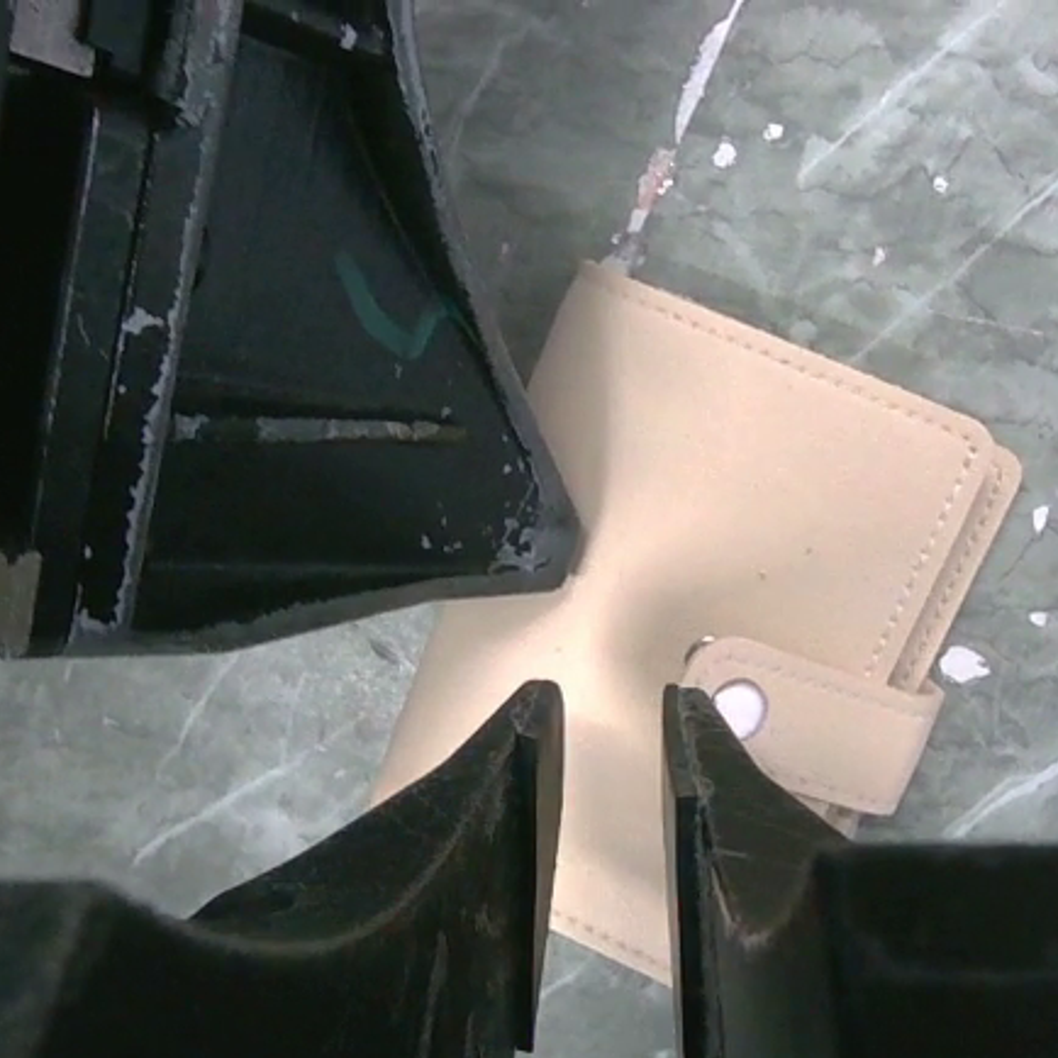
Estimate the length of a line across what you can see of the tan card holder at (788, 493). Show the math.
Actual span ≈ 10.3 cm
Edge pixels: (578, 938), (811, 354)
Apparent span = √((811 - 578)² + (938 - 354)²) = 629 px
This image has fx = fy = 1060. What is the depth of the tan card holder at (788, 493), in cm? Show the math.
Depth = focal length × actual span / apparent span = 1060 × 10.3 / 629 = 17.4 cm
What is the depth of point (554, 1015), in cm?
20.5
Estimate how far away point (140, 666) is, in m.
0.20
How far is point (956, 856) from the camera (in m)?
0.04
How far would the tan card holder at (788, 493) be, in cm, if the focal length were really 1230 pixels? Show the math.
Depth = focal length × actual span / apparent span = 1230 × 10.3 / 629 = 20.1 cm
